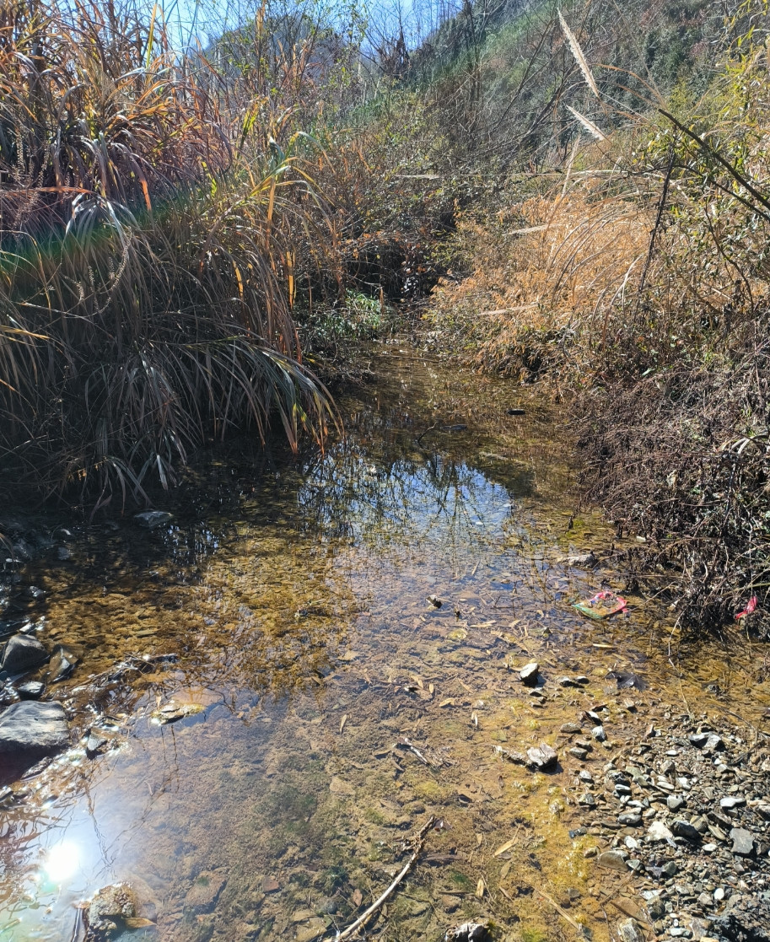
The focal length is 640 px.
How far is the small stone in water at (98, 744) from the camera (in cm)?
196.7
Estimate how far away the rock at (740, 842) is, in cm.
166.6
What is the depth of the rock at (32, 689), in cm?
212.3
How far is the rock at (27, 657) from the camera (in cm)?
223.8
